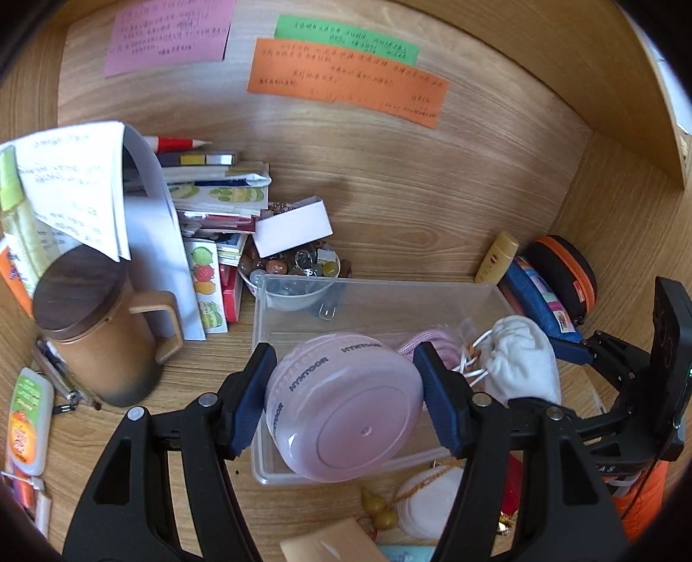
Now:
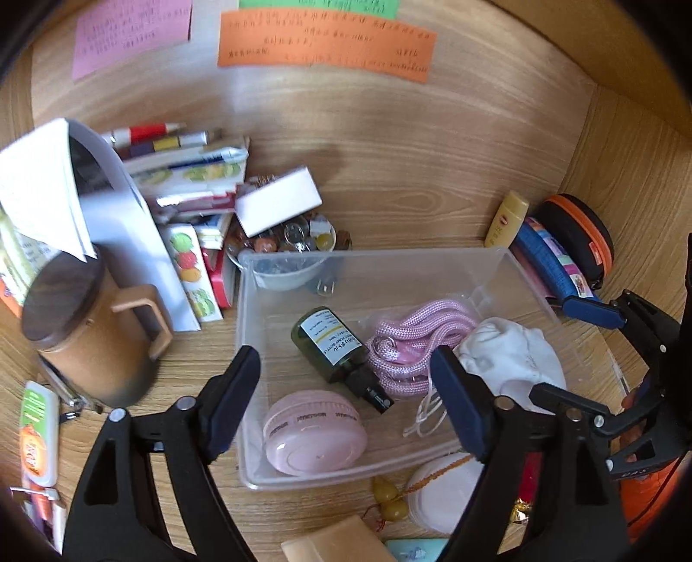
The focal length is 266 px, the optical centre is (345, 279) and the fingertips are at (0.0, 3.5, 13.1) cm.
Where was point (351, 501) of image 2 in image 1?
[343, 508]
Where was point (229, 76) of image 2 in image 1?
[257, 102]
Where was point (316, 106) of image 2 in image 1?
[334, 141]
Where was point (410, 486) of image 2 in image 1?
[399, 496]
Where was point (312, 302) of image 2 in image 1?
[314, 324]
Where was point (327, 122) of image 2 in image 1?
[342, 157]
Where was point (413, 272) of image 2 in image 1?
[408, 304]
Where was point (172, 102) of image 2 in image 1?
[200, 118]
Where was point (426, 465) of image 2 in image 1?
[413, 477]
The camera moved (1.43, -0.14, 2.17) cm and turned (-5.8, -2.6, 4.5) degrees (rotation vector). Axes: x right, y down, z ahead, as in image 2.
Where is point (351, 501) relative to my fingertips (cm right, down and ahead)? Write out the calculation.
Same point in image 1: (343, 508)
Lens distortion: too large to triangulate
Depth ≈ 14.0 cm
Right of the camera ≈ 0.4 cm
Down from the camera ≈ 15.8 cm
Offset = (right, down, depth) - fingertips = (0.4, 15.8, 14.0) - (0.0, 3.5, 13.1) = (0.4, 12.3, 0.9) cm
Between the fingers? no
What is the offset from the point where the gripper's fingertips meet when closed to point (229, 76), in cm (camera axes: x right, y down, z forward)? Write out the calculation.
Same point in image 1: (257, 102)
Lens distortion: too large to triangulate
Depth ≈ 17.4 cm
Right of the camera ≈ -10.7 cm
Down from the camera ≈ -18.8 cm
Offset = (right, down, depth) - fingertips = (-10.7, -18.8, 17.4) - (0.0, 3.5, 13.1) = (-10.7, -22.3, 4.3) cm
Between the fingers? no
